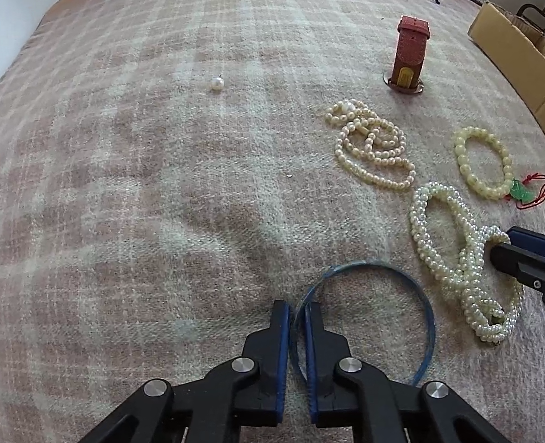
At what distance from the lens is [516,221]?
0.136 meters

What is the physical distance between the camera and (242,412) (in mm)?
64

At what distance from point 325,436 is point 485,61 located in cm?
38.6

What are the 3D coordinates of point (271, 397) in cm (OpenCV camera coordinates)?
(-0.1, 4.9, 6.8)

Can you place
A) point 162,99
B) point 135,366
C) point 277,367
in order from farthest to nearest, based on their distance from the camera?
point 162,99, point 135,366, point 277,367

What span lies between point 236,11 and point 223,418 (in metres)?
0.301

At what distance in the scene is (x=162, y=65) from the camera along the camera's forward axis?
0.176 meters

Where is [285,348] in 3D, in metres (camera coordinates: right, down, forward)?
(0.004, 0.043, 0.089)

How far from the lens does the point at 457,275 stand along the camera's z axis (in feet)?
0.400

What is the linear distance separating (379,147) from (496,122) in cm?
13.6

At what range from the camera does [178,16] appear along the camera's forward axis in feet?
0.702

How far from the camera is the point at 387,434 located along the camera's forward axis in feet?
0.150

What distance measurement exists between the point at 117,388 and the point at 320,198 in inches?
5.29

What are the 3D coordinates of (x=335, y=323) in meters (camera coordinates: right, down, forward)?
(0.027, 0.044, 0.114)

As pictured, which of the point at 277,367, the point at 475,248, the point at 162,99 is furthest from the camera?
the point at 162,99

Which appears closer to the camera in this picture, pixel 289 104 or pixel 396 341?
pixel 396 341

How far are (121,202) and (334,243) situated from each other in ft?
0.359

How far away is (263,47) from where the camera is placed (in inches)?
7.36

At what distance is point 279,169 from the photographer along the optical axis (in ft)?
0.465

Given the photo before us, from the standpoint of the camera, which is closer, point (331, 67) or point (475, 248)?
point (475, 248)

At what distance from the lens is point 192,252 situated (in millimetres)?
124

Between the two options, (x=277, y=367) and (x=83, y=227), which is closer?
(x=277, y=367)

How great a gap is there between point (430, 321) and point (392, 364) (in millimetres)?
28
